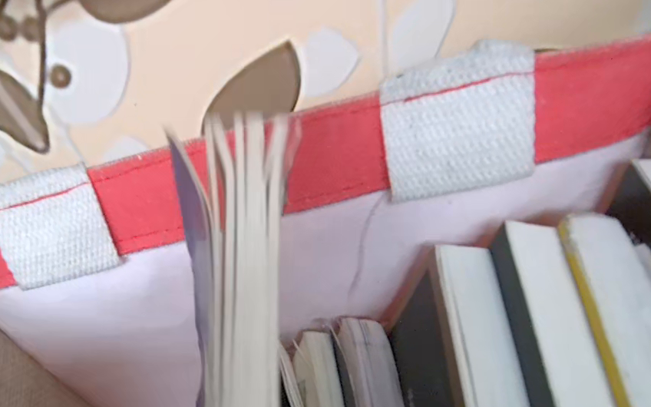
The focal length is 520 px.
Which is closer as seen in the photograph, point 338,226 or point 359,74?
point 338,226

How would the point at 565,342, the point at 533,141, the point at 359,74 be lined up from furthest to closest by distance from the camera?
the point at 359,74
the point at 533,141
the point at 565,342

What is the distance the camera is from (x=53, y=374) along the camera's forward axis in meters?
0.206

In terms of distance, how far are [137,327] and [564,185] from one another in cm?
15.3

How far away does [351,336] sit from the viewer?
0.656 feet

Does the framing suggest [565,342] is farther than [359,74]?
No

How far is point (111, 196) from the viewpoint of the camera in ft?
0.522

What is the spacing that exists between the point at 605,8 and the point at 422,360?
1.397 ft

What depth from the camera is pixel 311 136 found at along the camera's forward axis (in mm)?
156

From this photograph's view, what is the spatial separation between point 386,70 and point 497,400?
0.357m

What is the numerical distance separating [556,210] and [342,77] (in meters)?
0.304

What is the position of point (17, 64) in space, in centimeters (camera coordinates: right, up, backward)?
(-22.2, 9.5, -34.6)

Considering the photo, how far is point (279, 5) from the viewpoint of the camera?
1.304 feet

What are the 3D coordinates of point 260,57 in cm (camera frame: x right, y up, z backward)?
(-5.4, 10.3, -41.5)

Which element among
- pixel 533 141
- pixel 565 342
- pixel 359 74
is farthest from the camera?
pixel 359 74

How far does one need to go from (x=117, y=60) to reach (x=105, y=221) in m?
0.249

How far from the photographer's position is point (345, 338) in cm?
20.3

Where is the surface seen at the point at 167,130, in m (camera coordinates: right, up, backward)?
(-0.132, 0.057, -0.420)

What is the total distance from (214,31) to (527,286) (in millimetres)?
309

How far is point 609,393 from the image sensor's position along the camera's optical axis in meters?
0.131

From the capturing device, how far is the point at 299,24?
41.2cm

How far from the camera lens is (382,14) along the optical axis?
0.433 m

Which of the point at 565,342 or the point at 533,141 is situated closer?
the point at 565,342
